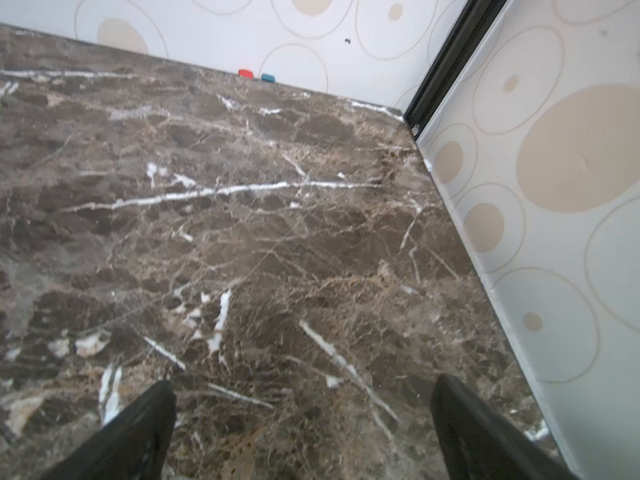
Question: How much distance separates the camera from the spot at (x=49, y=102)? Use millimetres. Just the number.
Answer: 228

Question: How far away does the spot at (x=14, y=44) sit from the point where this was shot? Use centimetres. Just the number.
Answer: 25.2

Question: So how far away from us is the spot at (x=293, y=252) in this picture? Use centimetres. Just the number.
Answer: 22.0

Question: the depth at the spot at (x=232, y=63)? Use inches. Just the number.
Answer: 14.4

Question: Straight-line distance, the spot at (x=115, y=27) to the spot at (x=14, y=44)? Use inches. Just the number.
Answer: 4.1

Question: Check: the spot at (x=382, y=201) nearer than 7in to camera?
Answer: no

